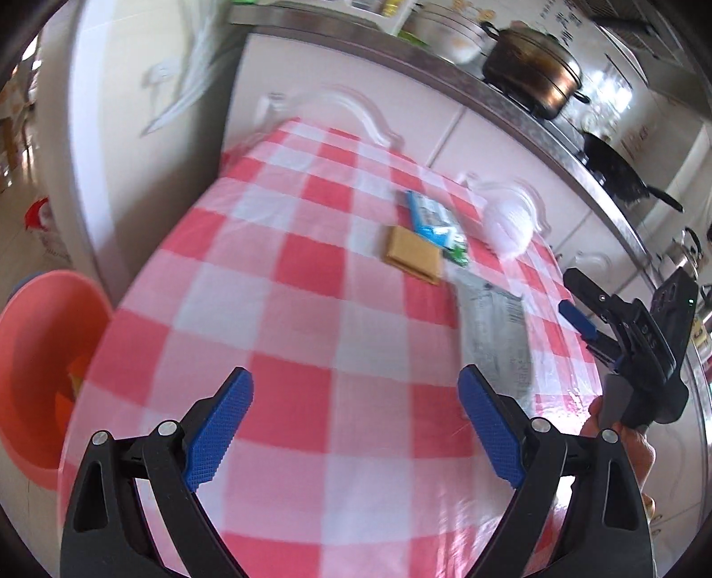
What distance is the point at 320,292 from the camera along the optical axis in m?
0.208

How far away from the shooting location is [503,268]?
0.349m

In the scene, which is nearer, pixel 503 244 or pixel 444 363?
pixel 444 363

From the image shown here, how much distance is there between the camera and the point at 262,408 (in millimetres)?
142

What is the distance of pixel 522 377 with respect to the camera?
0.711ft

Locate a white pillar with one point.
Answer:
(132, 111)

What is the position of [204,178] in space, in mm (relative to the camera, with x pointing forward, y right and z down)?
(605, -397, -292)

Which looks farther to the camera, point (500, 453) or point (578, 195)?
point (578, 195)

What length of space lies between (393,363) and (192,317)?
143 mm

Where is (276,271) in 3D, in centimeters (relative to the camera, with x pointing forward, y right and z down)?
(20.5, -6.0, -1.4)

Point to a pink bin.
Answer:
(36, 361)

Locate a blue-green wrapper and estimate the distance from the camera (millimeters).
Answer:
(435,220), 305 millimeters

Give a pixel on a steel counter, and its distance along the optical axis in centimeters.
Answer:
[445,79], 33.2 centimeters

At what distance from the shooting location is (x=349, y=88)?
0.382 metres

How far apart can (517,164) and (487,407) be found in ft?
1.775

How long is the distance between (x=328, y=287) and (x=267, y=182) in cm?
14.5

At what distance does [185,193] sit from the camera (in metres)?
0.540

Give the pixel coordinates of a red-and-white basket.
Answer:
(40, 223)

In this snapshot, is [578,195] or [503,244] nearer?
[503,244]

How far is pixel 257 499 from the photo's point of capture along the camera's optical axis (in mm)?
108

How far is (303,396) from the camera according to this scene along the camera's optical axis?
156 millimetres

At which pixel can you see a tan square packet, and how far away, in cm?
(413, 255), 26.5 cm

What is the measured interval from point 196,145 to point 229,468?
63.8cm
